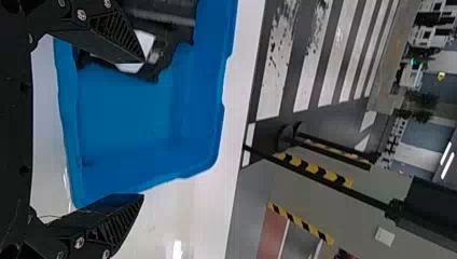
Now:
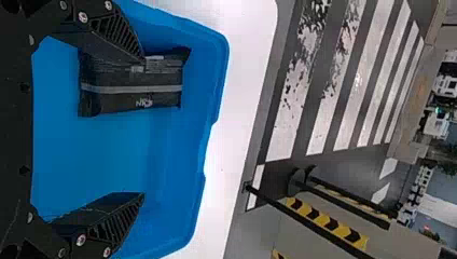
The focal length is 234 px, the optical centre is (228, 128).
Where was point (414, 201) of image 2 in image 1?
[390, 150]
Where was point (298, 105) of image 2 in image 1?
[283, 63]
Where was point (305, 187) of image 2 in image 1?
[294, 142]
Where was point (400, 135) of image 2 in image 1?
[378, 88]
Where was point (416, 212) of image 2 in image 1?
[392, 159]
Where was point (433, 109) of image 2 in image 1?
[409, 61]
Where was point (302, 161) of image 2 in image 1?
[289, 118]
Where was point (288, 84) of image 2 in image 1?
[272, 42]
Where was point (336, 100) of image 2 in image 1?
[319, 57]
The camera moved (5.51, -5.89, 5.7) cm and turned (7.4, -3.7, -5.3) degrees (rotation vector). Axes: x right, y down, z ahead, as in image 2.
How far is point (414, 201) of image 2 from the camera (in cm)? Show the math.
Match in image 1: (390, 150)
Lens distortion: small
Without the rotation = (390, 150) rotated by (-7.4, 3.7, 5.3) degrees = (414, 200)
Shift in y = 200 - 201 = -1 px, too small to triangulate
Estimated depth: about 918.8 cm
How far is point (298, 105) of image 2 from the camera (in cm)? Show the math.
Match in image 1: (283, 63)
Lens distortion: small
Without the rotation = (283, 63) rotated by (-7.4, 3.7, 5.3) degrees = (302, 100)
Shift in y = 100 - 105 = -5 px, too small to triangulate
Estimated depth: about 210.3 cm
